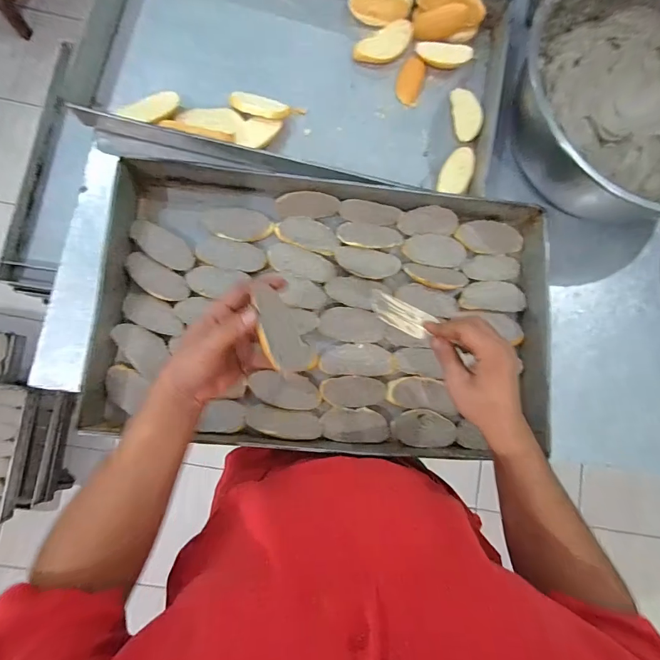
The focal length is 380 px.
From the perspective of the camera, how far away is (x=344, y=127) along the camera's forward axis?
605 millimetres

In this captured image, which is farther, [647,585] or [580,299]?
[647,585]

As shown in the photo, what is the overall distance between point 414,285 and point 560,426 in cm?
32.5

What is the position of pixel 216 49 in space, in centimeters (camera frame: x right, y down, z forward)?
(-18.4, -45.8, 61.7)

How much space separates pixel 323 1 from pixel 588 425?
2.667 ft

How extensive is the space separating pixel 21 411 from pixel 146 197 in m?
0.815

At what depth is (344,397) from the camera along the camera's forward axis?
53.5 cm

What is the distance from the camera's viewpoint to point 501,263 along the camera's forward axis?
0.571 metres

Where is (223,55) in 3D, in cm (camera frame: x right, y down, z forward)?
(-17.3, -44.8, 61.8)

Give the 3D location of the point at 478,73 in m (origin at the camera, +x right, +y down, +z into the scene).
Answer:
(0.257, -0.446, 0.657)

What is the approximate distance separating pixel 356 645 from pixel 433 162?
0.615 m

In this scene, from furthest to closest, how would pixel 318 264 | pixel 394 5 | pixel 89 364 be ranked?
pixel 394 5 → pixel 318 264 → pixel 89 364

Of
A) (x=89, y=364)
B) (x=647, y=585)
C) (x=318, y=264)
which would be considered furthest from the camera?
(x=647, y=585)

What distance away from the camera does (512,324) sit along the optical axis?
0.567 metres

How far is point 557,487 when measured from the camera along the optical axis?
0.388m

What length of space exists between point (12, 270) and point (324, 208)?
808mm

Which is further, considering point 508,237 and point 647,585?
point 647,585

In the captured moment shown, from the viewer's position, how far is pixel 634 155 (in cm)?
59.5

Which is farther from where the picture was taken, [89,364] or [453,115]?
[453,115]

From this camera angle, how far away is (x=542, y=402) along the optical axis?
0.515 metres

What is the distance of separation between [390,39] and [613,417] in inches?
27.57

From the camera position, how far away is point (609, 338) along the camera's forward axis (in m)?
0.593

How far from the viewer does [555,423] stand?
60.2cm
